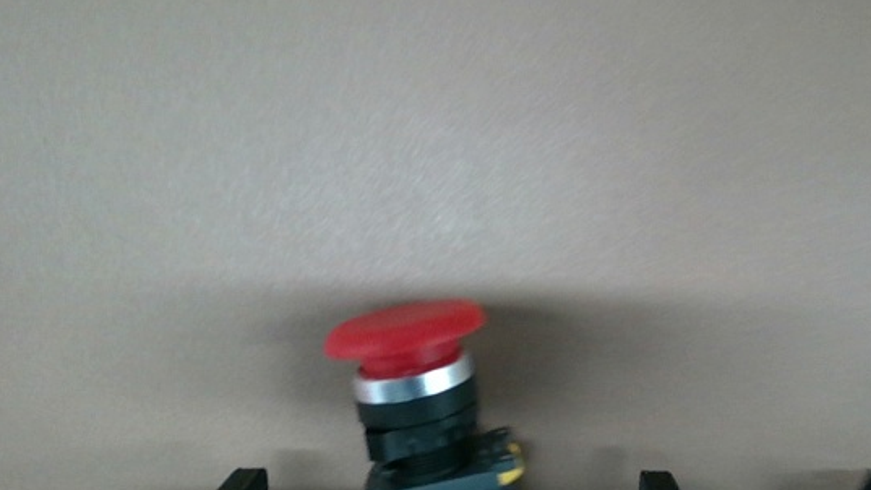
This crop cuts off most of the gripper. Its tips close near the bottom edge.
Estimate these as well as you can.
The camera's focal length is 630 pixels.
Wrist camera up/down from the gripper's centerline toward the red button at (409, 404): up
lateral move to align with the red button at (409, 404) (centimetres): left by 1
